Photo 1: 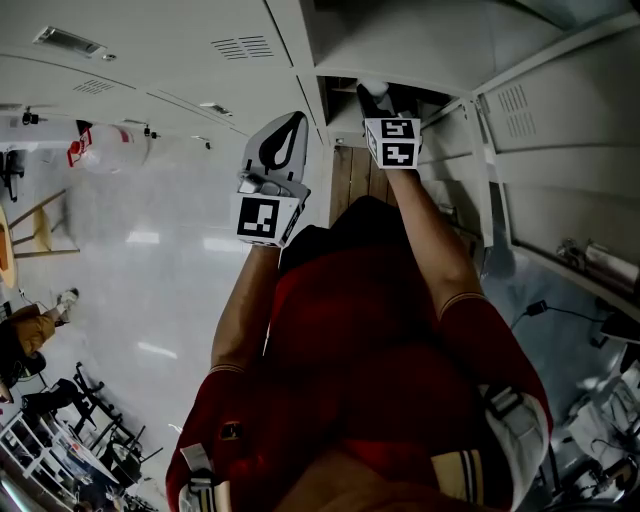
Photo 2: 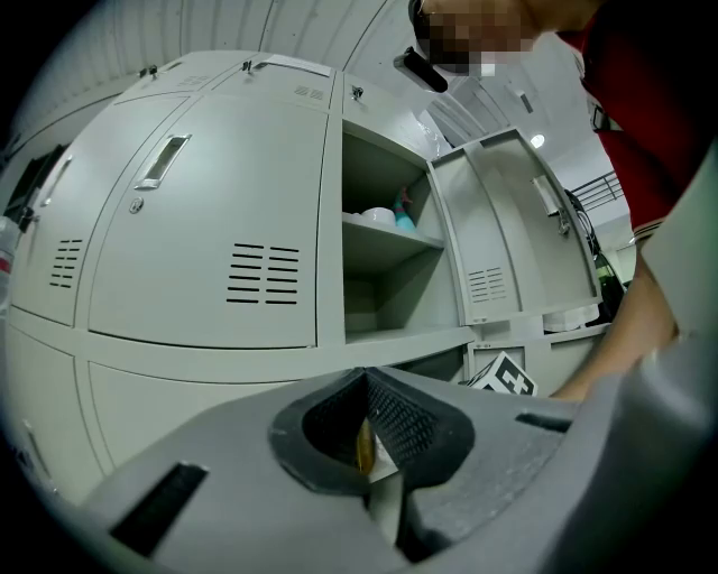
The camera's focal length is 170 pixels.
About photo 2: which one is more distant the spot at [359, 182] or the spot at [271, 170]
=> spot at [359, 182]
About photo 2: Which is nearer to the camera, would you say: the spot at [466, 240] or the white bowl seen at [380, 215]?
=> spot at [466, 240]
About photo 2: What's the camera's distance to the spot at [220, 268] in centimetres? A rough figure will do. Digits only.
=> 13
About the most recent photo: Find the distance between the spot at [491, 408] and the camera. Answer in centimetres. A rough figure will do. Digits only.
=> 5
